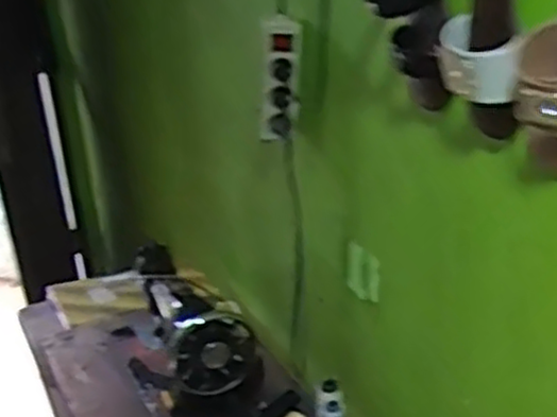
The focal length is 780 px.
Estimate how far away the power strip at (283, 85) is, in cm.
119.0
